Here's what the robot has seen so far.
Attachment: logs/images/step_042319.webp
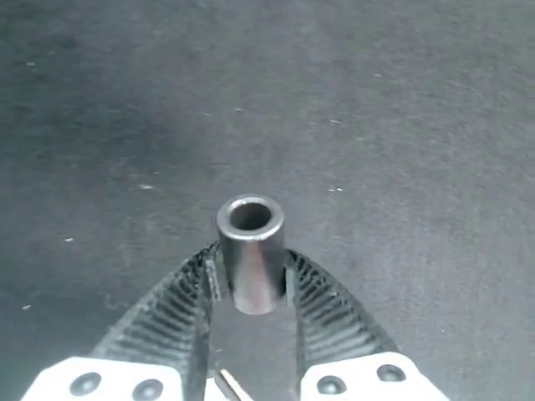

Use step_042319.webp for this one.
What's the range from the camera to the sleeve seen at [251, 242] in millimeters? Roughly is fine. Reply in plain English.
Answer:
Roughly 101 mm.
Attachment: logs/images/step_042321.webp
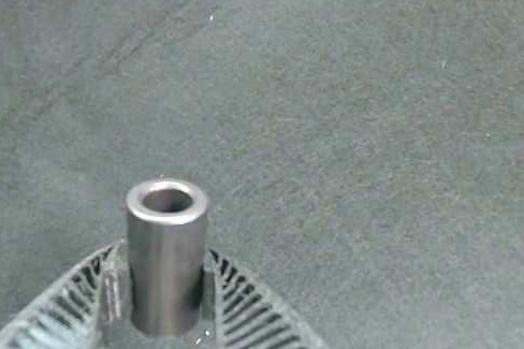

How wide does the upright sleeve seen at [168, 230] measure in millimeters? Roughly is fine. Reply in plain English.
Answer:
It's about 18 mm across.
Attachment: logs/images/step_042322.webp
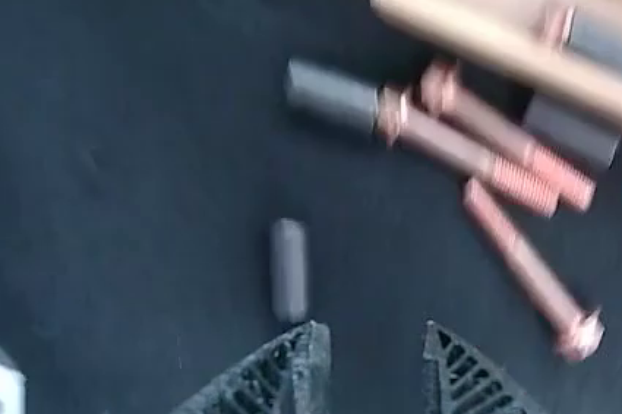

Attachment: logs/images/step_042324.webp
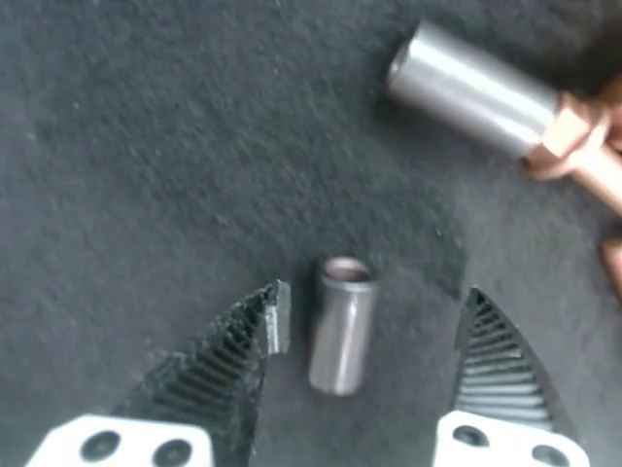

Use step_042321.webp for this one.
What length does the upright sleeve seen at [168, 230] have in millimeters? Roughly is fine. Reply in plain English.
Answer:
My estimate is 40 mm.
